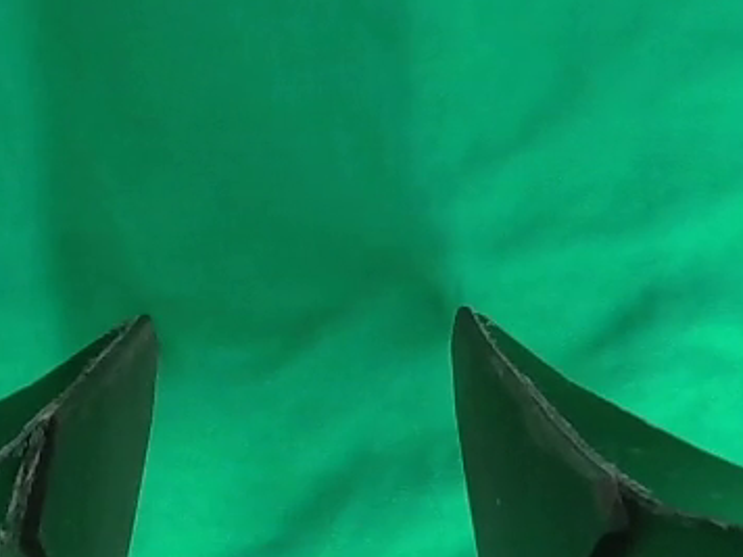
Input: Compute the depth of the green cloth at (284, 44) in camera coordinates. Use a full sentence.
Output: The depth of the green cloth is 0.130 metres.
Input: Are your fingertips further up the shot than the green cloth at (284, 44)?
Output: No.
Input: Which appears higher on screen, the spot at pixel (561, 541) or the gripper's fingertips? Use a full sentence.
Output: In the picture, the gripper's fingertips appear higher than the spot at pixel (561, 541).
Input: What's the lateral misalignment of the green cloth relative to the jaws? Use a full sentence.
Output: With respect to the gripper tips, the lateral displacement of the green cloth is 0.002 metres left.
